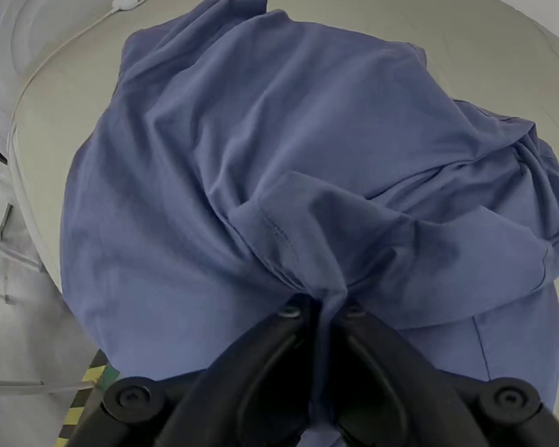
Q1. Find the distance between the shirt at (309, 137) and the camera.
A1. Approx. 0.130 m.

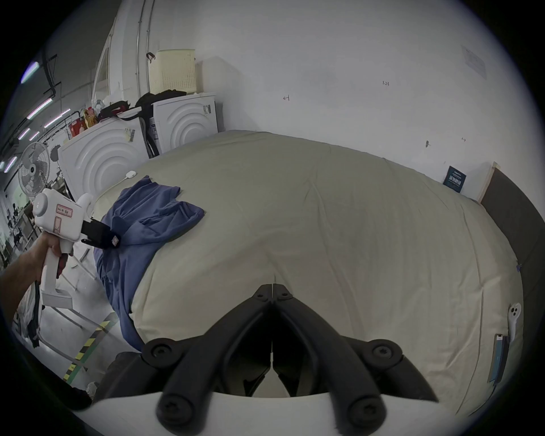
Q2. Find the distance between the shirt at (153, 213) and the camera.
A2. Approx. 0.344 m.

